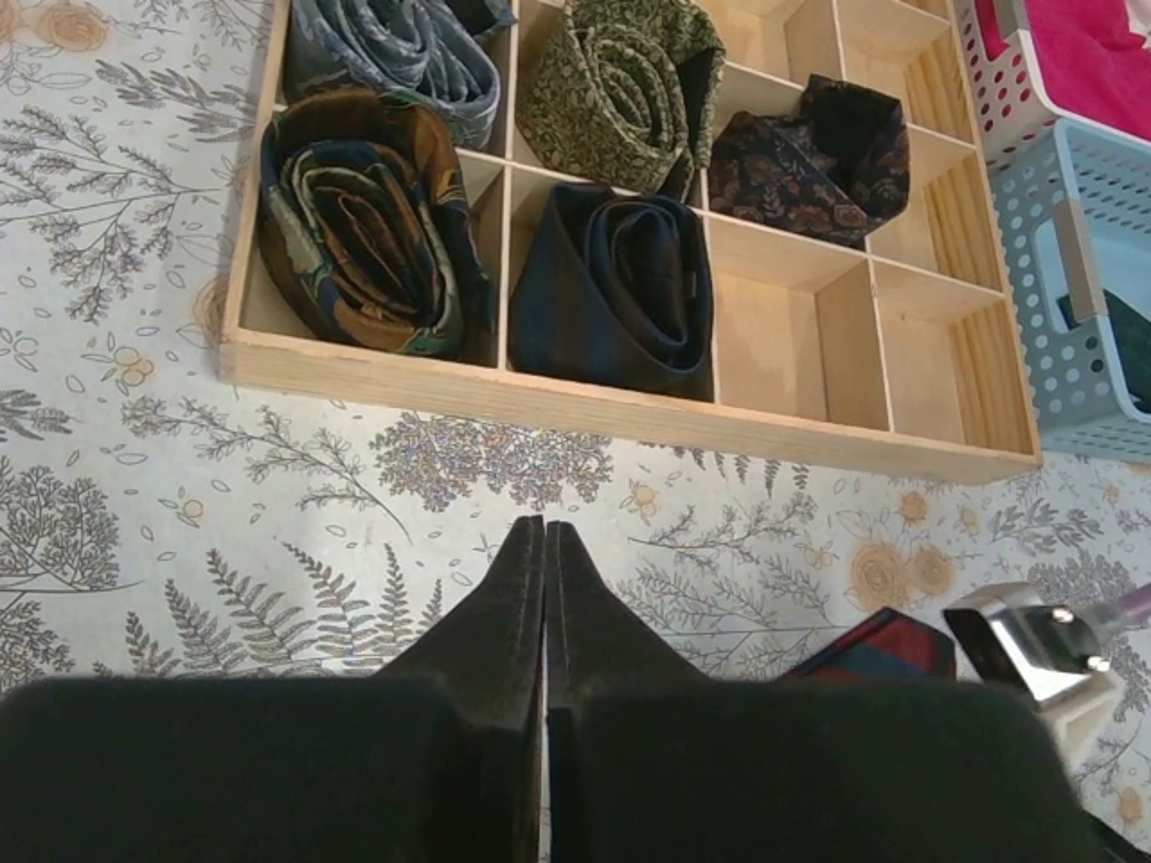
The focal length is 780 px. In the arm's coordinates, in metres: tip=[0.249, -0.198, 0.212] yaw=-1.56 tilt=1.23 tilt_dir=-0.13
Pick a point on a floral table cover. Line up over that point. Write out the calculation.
Floral table cover: pixel (83, 513)
Where the gripper would land: (382, 628)
Gap right in the image: about -0.121 m
Gap up in the image: about 0.040 m
Image right, in the arm's axes = (cos(yaw), sin(yaw)) = (cos(-1.56), sin(-1.56)) = (0.011, -1.000)
Image up, in the arm's axes = (-sin(yaw), cos(yaw)) = (1.000, 0.011)
Move = gap right * image right + gap up * image up = -0.121 * (0.011, -1.000) + 0.040 * (1.000, 0.011) = (0.039, 0.121) m
New position = tip + move = (0.249, -0.198) + (0.039, 0.121) = (0.288, -0.077) m
Length of the move = sqrt(0.039^2 + 0.121^2) = 0.127 m
Already lined up (within 0.02 m)? 0.127 >= 0.02, so no
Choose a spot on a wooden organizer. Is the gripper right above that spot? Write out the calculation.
Wooden organizer: pixel (867, 358)
Where the gripper would land: (382, 628)
Gap right in the image: about 0.251 m
Gap up in the image: about 0.152 m
Image right, in the arm's axes = (cos(yaw), sin(yaw)) = (cos(-1.56), sin(-1.56)) = (0.011, -1.000)
Image up, in the arm's axes = (-sin(yaw), cos(yaw)) = (1.000, 0.011)
Move = gap right * image right + gap up * image up = 0.251 * (0.011, -1.000) + 0.152 * (1.000, 0.011) = (0.155, -0.249) m
New position = tip + move = (0.249, -0.198) + (0.155, -0.249) = (0.404, -0.447) m
Length of the move = sqrt(0.155^2 + (-0.249)^2) = 0.293 m
Lined up (within 0.02 m)? 0.293 >= 0.02, so no
